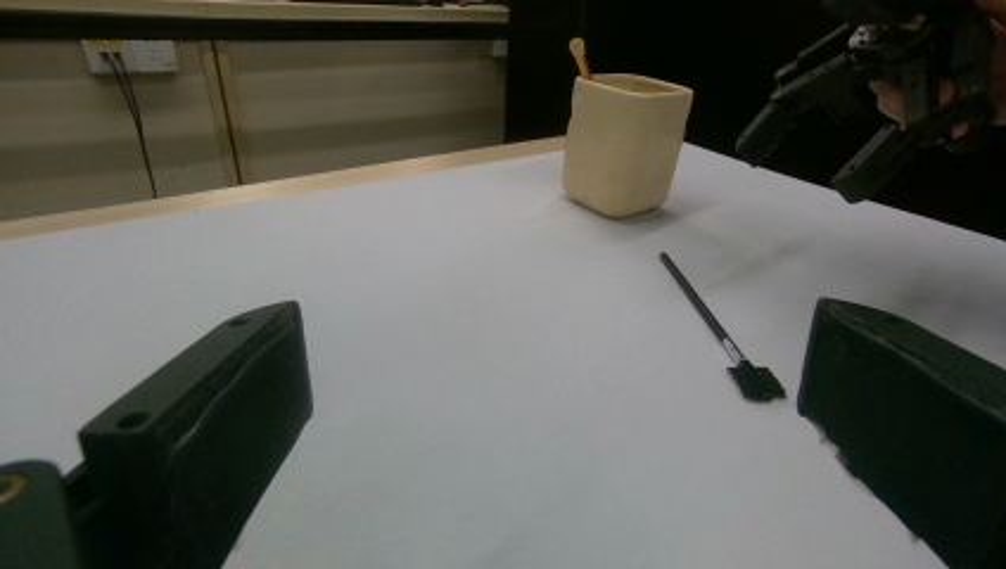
Give the depth of the cup located at column 629, row 107 relative to the camera. Give it in meters.

0.408 m.

Ignore everything else; how wide is the cup located at column 629, row 107? Give it in meters.

0.098 m.

